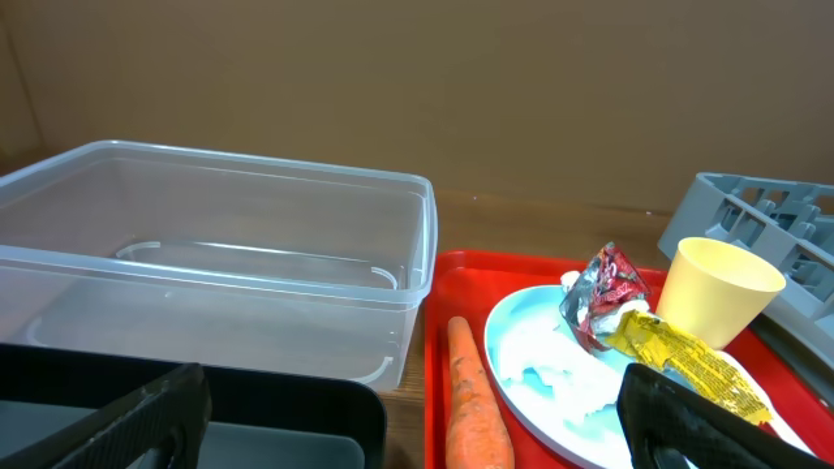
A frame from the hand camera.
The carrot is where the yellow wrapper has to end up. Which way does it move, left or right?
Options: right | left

left

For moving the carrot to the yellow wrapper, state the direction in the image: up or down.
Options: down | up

up

